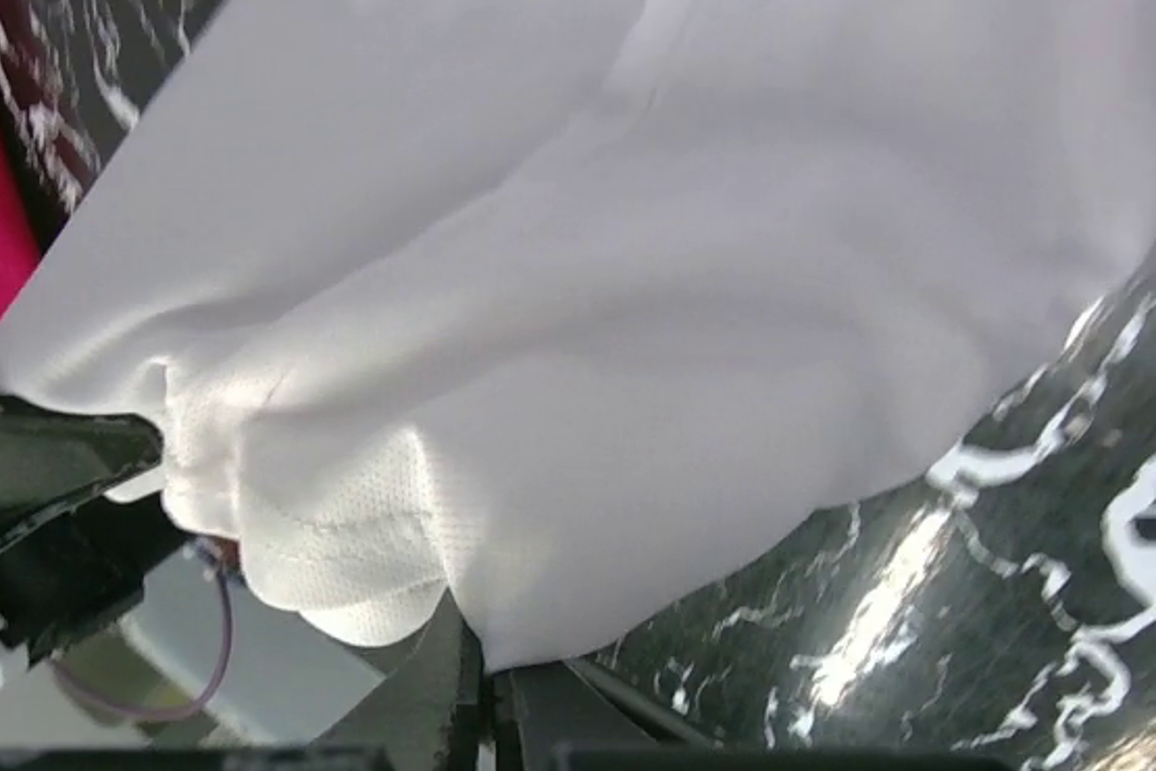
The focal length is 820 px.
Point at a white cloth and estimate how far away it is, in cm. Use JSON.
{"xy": [636, 290], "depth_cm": 17.3}
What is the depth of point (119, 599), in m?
0.49
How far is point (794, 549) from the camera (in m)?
0.26
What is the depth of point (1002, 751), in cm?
25.8
